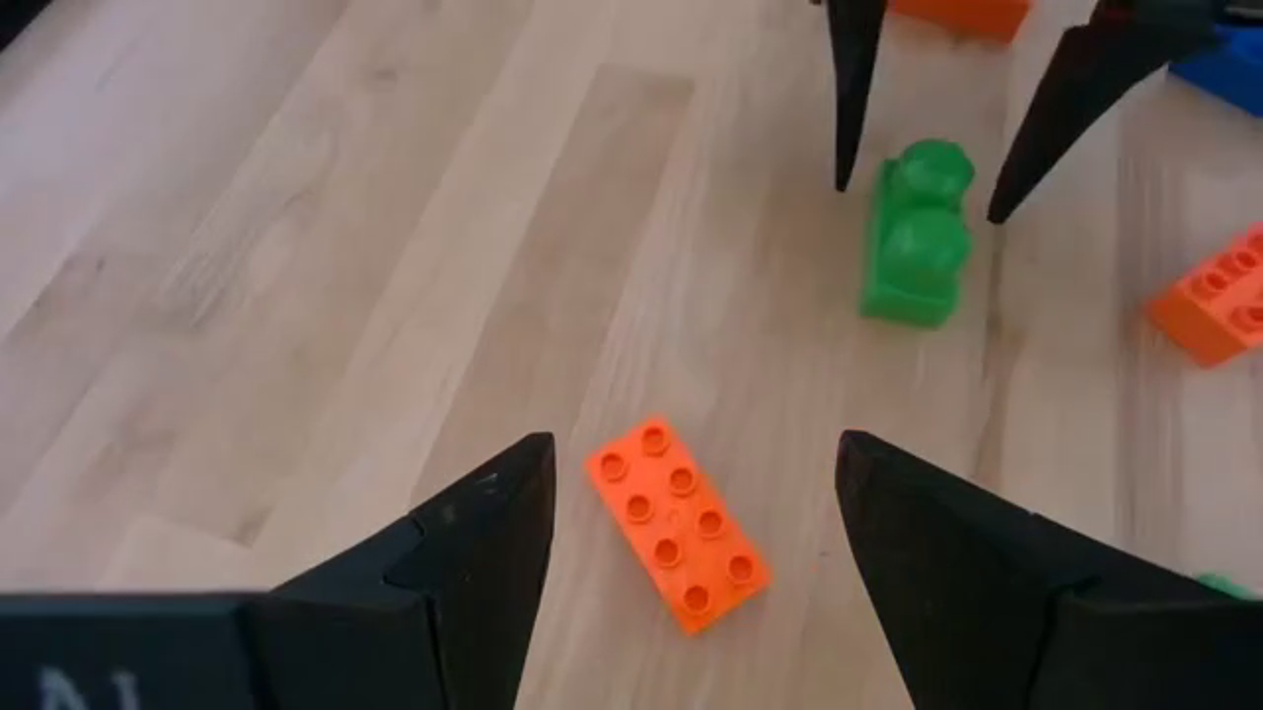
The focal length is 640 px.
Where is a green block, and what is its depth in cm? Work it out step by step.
Location: (918, 235)
Edges: (910, 325), (927, 140)
Size in the image = √((927 − 910)² + (325 − 140)²) = 186 px
Physical size ≈ 6.7 cm
Distance = focal length × physical size / size in the image = 640 × 6.7 / 186 = 23.1 cm
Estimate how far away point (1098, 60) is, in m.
0.198
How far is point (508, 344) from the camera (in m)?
0.245
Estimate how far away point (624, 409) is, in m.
0.233
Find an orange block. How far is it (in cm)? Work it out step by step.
Location: (695, 551)
Edges: (619, 439), (732, 608)
Size in the image = √((732 − 619)² + (608 − 439)²) = 203 px
Physical size ≈ 6.1 cm
Distance = focal length × physical size / size in the image = 640 × 6.1 / 203 = 19.2 cm
